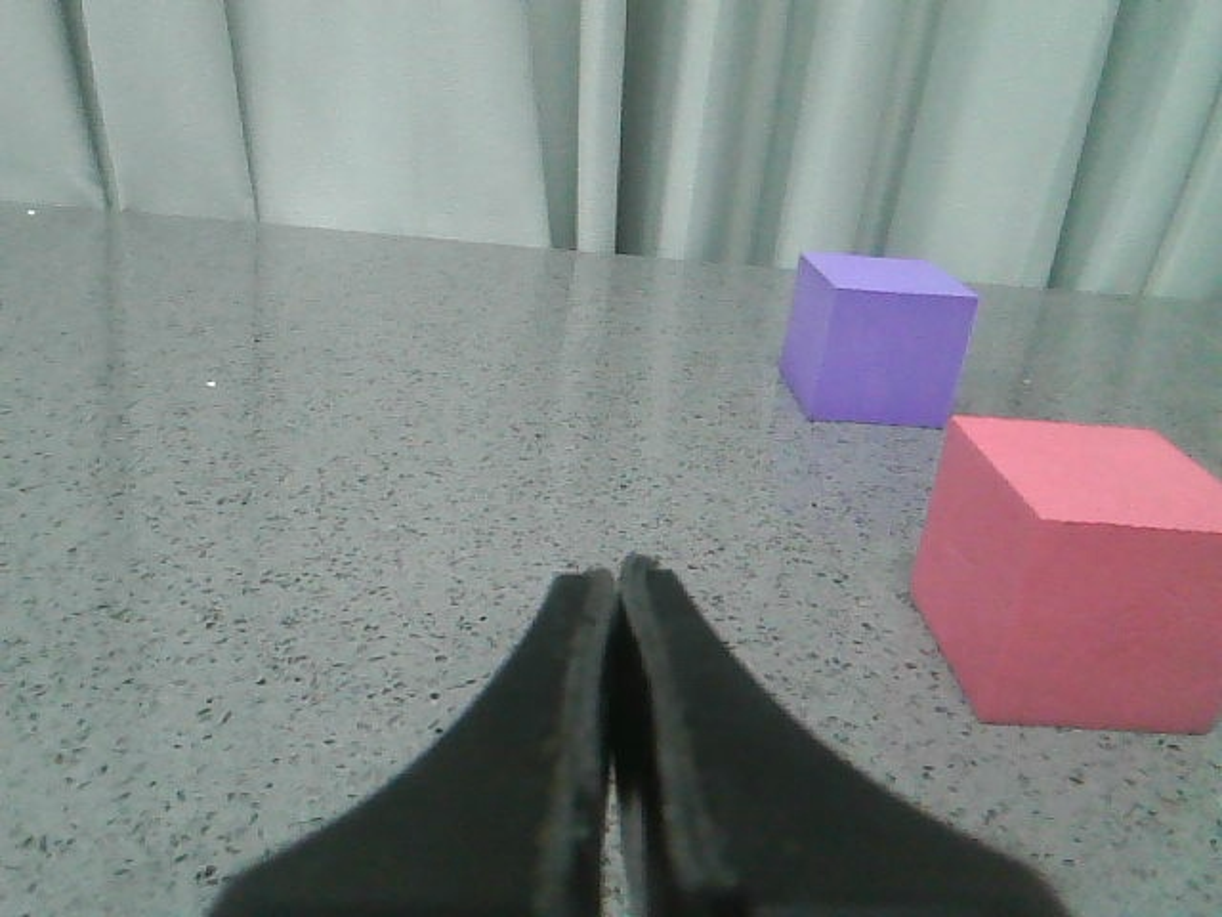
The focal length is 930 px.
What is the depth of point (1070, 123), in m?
0.619
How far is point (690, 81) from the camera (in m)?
0.614
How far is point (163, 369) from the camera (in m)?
0.392
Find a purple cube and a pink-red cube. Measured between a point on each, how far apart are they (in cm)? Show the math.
Purple cube: pixel (881, 325), depth ≈ 38.7 cm
Pink-red cube: pixel (1066, 577), depth ≈ 21.9 cm
Gap across the image ≈ 7.5 cm
Depth gap = 38.7 − 21.9 = 16.8 cm
Straight-line distance = √(gap across the image² + depth gap²) = √(7.5² + 16.8²) = 18.4 cm
